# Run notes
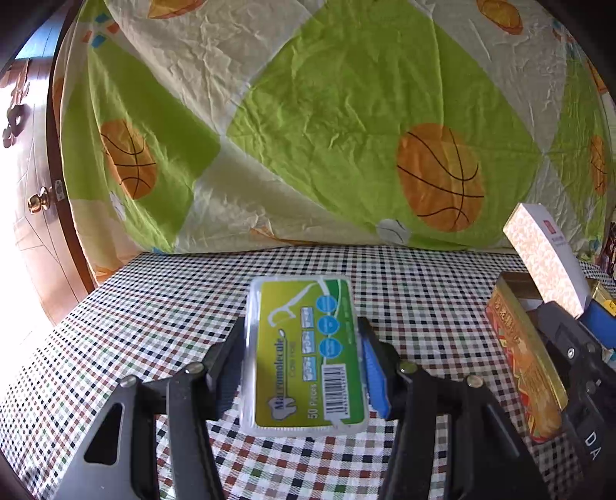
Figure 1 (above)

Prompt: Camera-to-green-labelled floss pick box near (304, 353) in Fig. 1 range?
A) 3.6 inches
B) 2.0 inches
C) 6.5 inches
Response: A

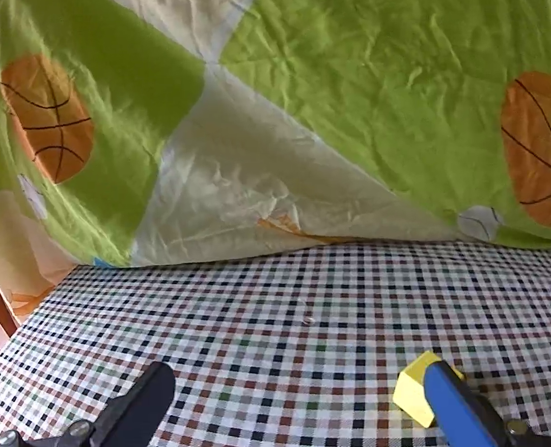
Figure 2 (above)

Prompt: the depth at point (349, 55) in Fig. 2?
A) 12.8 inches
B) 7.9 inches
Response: B

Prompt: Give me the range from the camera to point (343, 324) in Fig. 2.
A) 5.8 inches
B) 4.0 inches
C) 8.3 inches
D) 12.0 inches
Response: C

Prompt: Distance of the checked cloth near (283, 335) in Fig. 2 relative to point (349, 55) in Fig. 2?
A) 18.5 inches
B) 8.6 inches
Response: B

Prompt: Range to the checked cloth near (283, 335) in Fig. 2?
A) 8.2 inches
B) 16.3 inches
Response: A

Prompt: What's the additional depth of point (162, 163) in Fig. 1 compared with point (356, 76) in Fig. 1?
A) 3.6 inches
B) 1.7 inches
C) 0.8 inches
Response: A

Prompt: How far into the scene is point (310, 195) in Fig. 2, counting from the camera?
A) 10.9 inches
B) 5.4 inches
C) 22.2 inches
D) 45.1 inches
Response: A

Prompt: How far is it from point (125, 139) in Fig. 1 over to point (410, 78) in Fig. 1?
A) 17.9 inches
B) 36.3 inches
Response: A

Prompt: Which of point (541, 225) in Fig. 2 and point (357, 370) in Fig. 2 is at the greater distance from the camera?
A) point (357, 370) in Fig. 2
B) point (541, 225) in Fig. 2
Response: B

